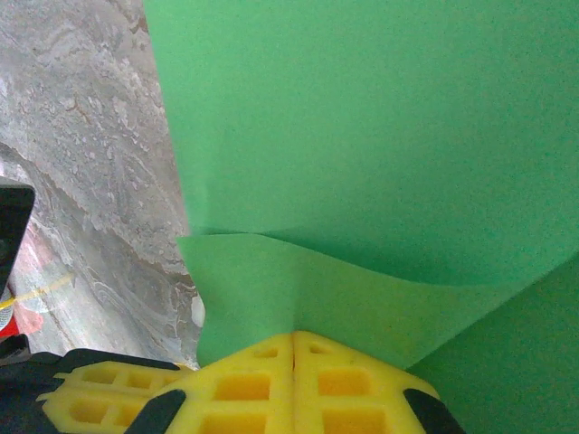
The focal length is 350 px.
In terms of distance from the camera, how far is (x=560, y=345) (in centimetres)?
5.6

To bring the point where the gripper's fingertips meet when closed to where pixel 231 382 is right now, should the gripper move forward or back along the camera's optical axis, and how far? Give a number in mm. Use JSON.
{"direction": "back", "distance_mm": 22}

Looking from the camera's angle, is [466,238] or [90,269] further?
[90,269]

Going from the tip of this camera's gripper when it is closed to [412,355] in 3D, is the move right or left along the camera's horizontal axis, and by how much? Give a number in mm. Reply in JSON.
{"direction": "right", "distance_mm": 23}

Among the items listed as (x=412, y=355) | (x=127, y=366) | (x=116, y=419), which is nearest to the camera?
(x=412, y=355)

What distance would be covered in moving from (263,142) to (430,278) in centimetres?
4.7

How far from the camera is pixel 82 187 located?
0.521 ft

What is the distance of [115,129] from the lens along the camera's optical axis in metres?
0.126

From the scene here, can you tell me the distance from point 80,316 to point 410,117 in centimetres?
23.1

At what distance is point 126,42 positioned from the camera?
0.350 ft

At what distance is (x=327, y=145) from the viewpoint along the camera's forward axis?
0.072 metres

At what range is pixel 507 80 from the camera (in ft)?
0.165

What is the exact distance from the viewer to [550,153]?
0.050 meters

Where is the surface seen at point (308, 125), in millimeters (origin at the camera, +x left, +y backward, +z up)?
(-4, -74, 19)

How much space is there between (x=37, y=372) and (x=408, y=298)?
11.4cm

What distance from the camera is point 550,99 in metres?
0.048

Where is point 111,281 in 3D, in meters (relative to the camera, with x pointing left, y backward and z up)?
(0.086, -0.168, -0.031)

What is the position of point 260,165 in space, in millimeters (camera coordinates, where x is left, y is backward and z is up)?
(7, -86, 13)

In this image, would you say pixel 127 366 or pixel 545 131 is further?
pixel 127 366

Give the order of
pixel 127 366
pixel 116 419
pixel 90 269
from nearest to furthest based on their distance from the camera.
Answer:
1. pixel 116 419
2. pixel 127 366
3. pixel 90 269

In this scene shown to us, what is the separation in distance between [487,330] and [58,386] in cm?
11.6

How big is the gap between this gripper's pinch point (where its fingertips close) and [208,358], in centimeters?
4.5

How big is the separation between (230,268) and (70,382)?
6.2 centimetres

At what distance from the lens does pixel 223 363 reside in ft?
0.242

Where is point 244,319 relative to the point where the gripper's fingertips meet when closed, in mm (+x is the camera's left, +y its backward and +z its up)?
(15, -11, 5)
